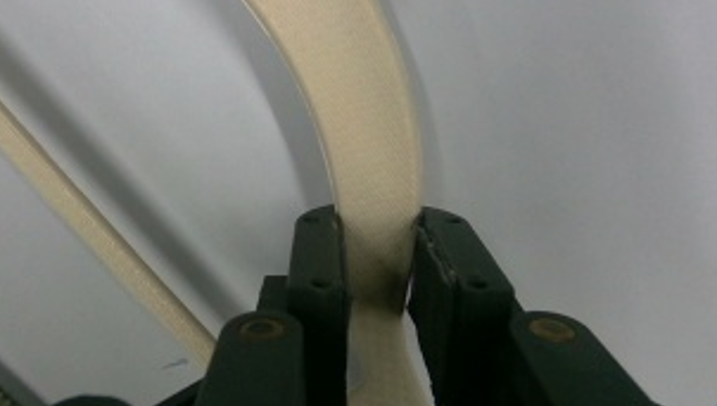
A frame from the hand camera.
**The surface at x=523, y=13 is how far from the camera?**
0.111 metres

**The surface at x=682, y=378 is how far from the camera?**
0.138 metres

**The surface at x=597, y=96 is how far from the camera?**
0.117 metres

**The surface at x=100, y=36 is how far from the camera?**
0.101 metres

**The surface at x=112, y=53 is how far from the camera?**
0.102 metres

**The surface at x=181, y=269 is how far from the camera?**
0.114 metres

